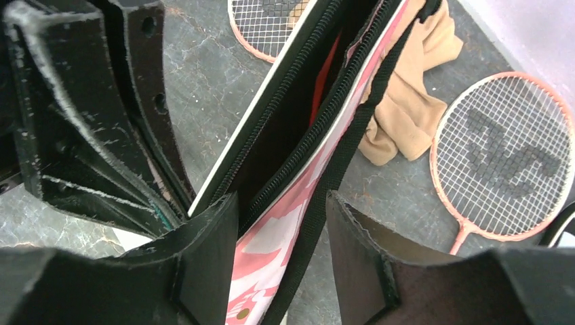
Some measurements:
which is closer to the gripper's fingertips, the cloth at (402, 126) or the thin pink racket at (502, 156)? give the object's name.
the cloth

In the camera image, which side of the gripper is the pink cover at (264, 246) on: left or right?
left

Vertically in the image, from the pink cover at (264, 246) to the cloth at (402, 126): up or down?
up

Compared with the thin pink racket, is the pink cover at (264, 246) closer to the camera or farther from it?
closer

